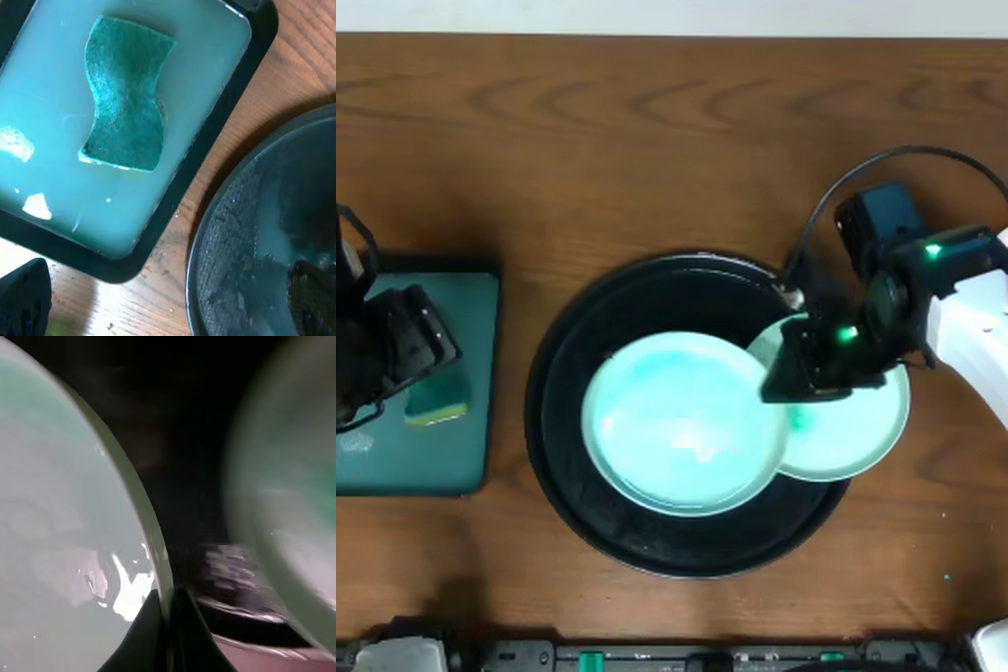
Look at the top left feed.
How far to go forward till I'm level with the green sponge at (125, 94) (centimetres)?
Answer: Around 17.7 cm.
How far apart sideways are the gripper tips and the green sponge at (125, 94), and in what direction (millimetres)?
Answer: 35 mm left.
